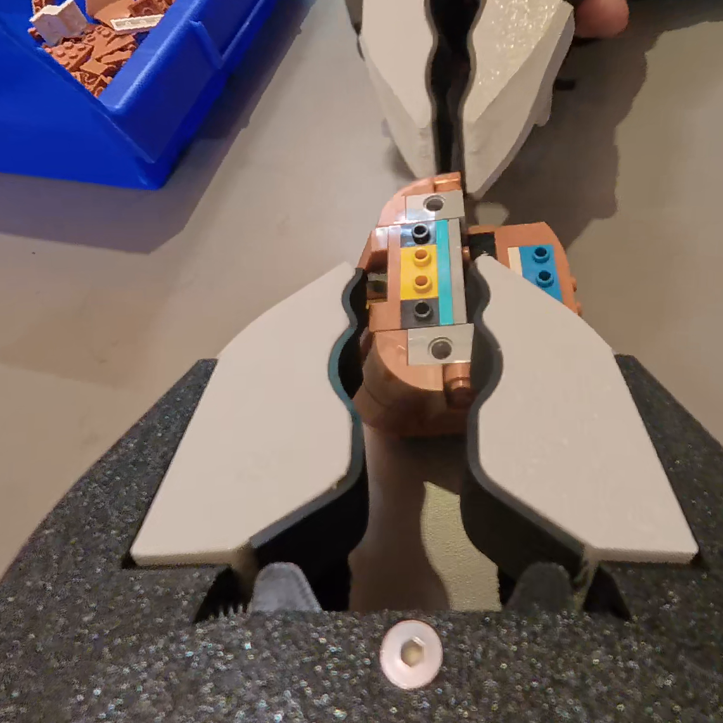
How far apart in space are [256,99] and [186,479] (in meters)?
0.24

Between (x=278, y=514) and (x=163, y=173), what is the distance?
21.6cm

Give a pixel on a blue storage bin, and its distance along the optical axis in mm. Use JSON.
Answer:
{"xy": [177, 67], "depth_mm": 210}

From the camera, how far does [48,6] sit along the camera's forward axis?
0.991 feet

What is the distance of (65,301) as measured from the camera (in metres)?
0.23

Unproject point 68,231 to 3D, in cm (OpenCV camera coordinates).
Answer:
(-13.0, -6.1, 24.4)

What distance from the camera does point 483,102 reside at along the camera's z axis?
0.428 feet

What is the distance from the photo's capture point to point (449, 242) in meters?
0.13

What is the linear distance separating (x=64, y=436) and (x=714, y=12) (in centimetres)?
34.1

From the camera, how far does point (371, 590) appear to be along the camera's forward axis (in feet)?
0.50

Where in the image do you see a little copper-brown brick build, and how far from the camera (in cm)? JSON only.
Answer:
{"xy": [417, 383], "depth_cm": 11.7}

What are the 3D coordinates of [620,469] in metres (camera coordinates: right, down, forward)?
(0.038, 0.015, 0.071)

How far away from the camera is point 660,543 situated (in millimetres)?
62

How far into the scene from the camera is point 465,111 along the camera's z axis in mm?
133

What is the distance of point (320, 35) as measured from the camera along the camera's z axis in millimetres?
271
